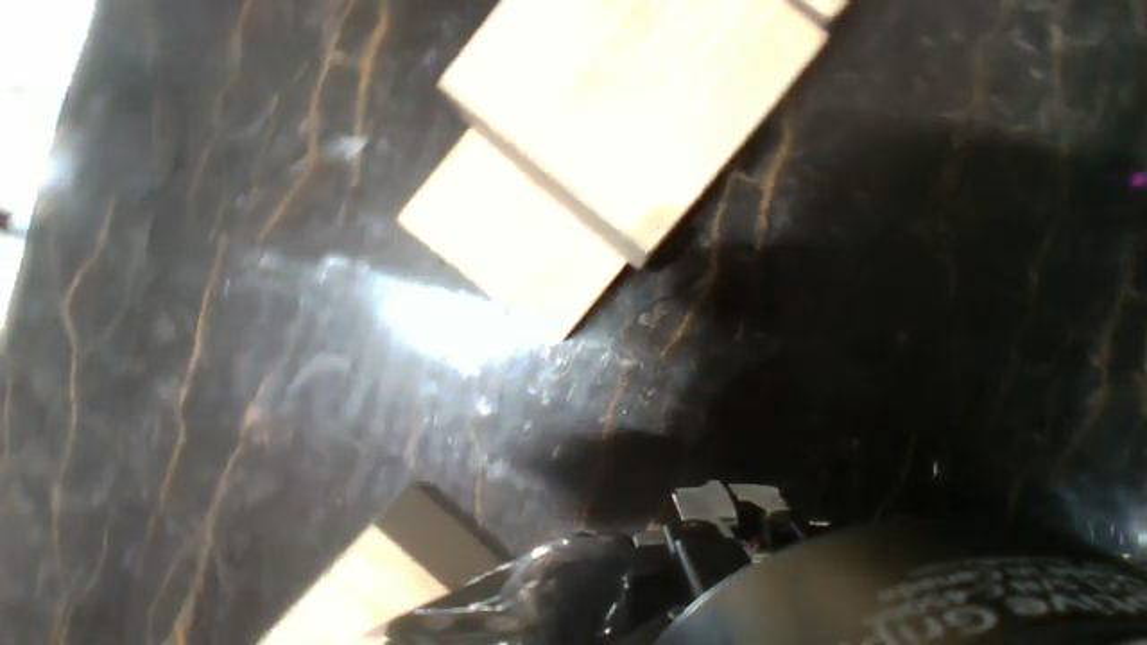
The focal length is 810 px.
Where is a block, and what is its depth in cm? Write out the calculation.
Pixel: (484, 215)
Opposite edges: (433, 174), (591, 304)
Size in the image = √((591 - 433)² + (304 - 174)²) = 205 px
True size ≈ 5.8 cm
Depth = focal length · true size / size in the image = 810 · 5.8 / 205 = 22.9 cm
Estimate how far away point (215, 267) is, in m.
0.284
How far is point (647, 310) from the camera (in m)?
0.289
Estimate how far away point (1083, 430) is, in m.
0.294
